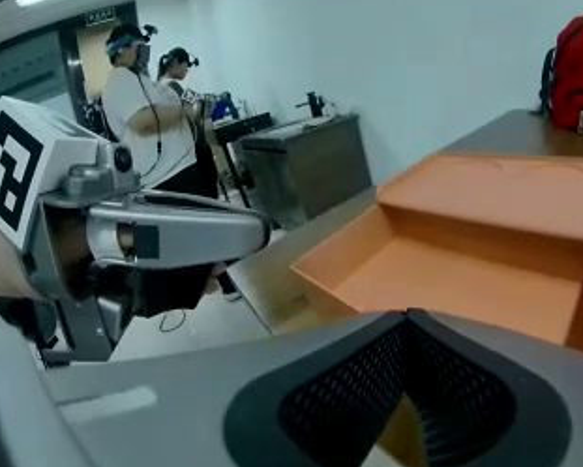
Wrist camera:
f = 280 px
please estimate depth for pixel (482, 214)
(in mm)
190 mm
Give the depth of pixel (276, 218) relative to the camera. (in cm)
198.8 cm
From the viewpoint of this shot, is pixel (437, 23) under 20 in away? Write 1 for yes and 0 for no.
0
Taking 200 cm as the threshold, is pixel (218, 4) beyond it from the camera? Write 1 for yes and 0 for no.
1
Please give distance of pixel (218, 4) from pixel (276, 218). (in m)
2.387 m
